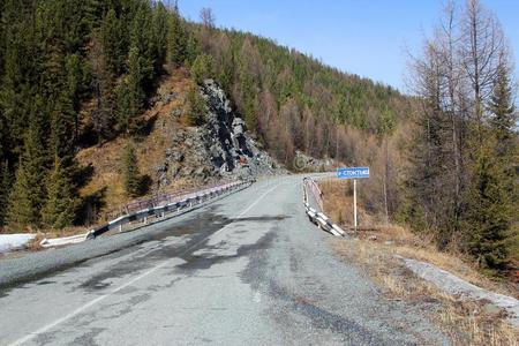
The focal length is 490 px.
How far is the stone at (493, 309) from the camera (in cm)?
747.1
